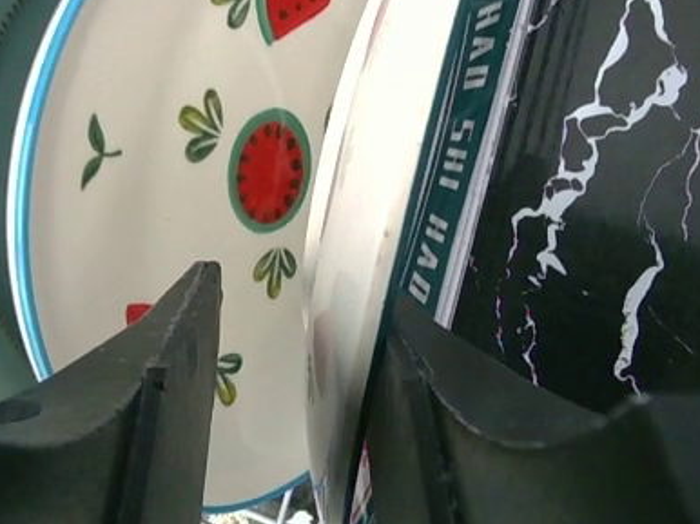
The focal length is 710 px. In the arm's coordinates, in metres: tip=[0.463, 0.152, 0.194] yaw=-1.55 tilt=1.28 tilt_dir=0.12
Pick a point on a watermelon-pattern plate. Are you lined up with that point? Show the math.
Watermelon-pattern plate: pixel (196, 107)
Where the gripper would land if it went straight down: (424, 381)
Error right in the picture ≈ -0.037 m
Error up in the picture ≈ 0.062 m
Picture right, in the arm's axes = (cos(yaw), sin(yaw)) = (cos(-1.55), sin(-1.55)) = (0.021, -1.000)
Picture up, in the arm's axes = (-sin(yaw), cos(yaw)) = (1.000, 0.021)
Move = error right × picture right + error up × picture up = -0.037 × (0.021, -1.000) + 0.062 × (1.000, 0.021) = (0.061, 0.038) m
Goal = tip + move = (0.463, 0.152) + (0.061, 0.038) = (0.524, 0.190) m
Length of the move = √(0.061² + 0.038²) = 0.072 m
Lined up (within 0.02 m)? 0.072 ≥ 0.02, so no
